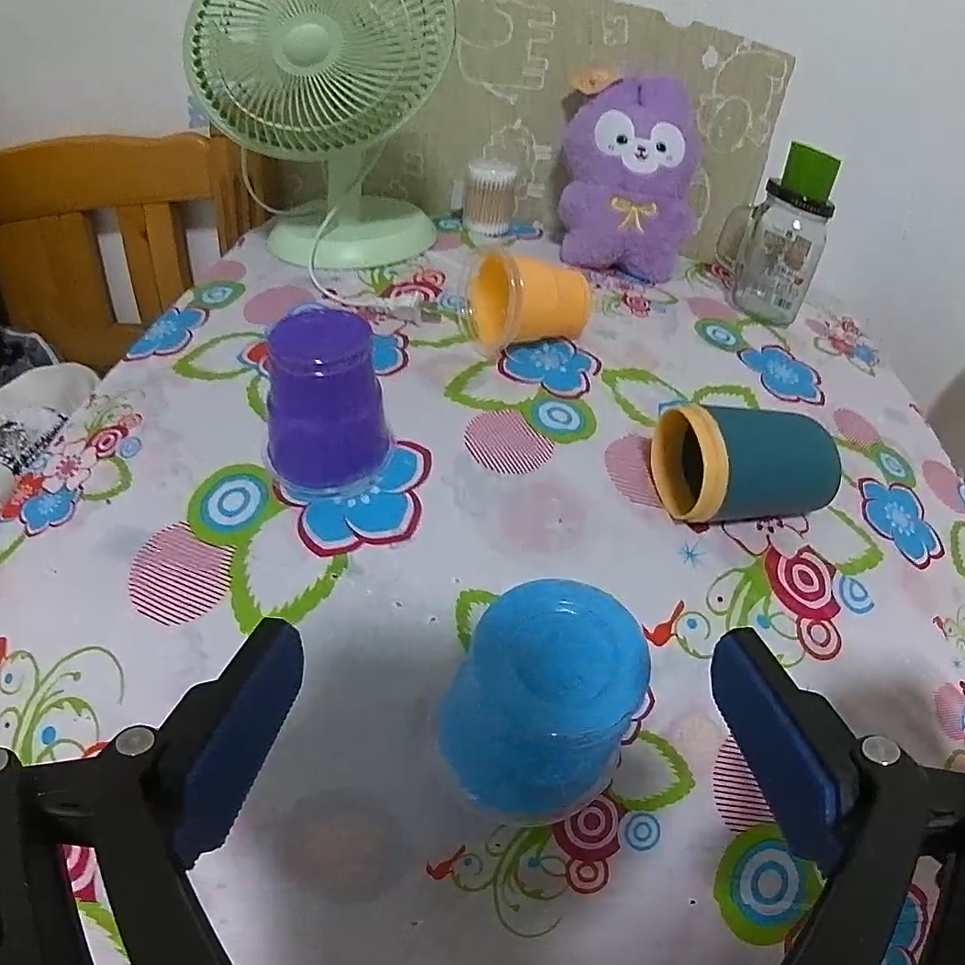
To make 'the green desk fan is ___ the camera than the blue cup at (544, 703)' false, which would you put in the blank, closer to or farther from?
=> Closer to
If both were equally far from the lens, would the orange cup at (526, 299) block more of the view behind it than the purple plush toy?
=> No
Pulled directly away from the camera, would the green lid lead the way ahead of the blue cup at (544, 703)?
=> Yes
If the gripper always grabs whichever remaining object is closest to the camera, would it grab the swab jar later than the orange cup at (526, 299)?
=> Yes
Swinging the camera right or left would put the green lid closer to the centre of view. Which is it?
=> Right
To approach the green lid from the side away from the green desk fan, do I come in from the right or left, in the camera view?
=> Right
